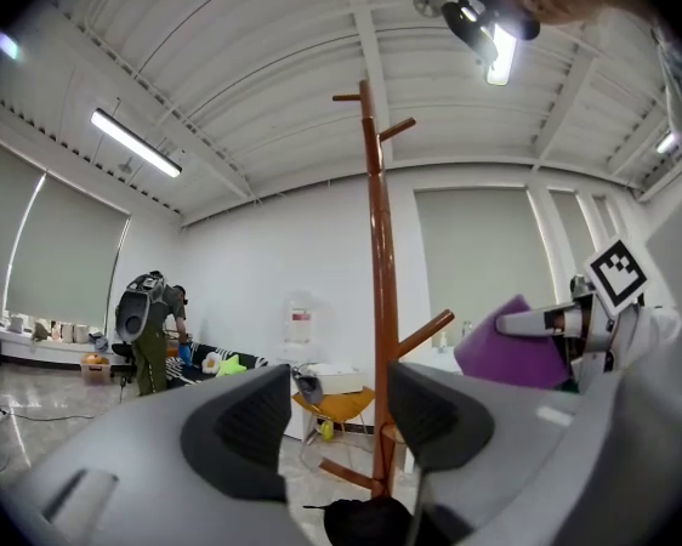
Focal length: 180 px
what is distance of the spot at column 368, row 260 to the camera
69.4 in
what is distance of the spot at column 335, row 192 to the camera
81.4 in
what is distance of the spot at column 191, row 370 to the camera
62.1 in
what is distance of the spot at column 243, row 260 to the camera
87.3 in
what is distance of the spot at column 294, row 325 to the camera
60.7 in
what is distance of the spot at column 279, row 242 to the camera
83.2 in
